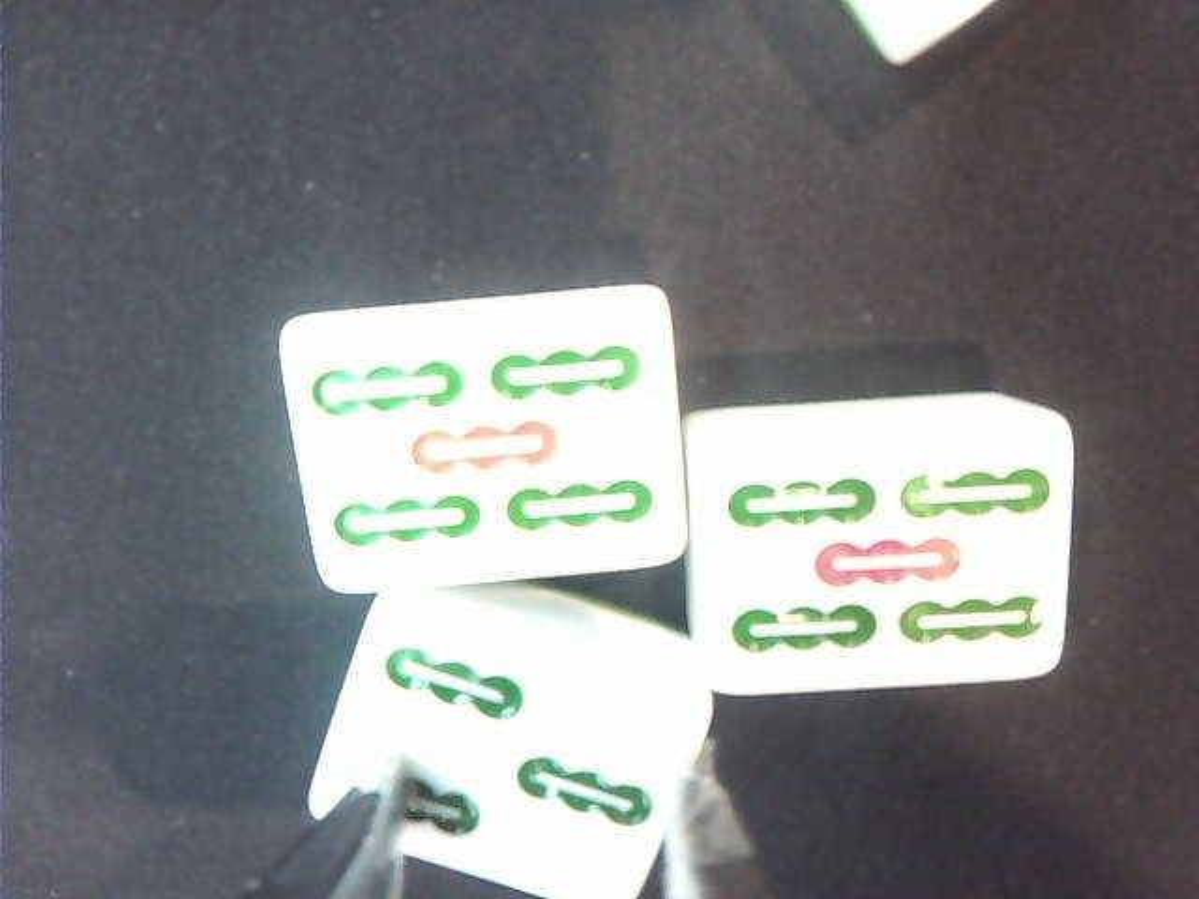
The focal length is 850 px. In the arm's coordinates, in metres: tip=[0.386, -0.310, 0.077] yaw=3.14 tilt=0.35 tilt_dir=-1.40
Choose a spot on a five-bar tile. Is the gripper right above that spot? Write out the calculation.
Five-bar tile: pixel (482, 437)
Spot straight below the gripper: (549, 734)
Offset right in the image ≈ -0.008 m
Offset up in the image ≈ 0.038 m
Image right, in the arm's axes = (cos(yaw), sin(yaw)) = (cos(3.14), sin(3.14)) = (-1.000, 0.002)
Image up, in the arm's axes = (-sin(yaw), cos(yaw)) = (-0.002, -1.000)
Move = offset right × image right + offset up × image up = -0.008 × (-1.000, 0.002) + 0.038 × (-0.002, -1.000) = (0.008, -0.038) m
New position = tip + move = (0.386, -0.310) + (0.008, -0.038) = (0.394, -0.348) m
Distance to move = √(0.008² + (-0.038)²) = 0.039 m
Lined up (within 0.02 m)? 0.039 ≥ 0.02, so no
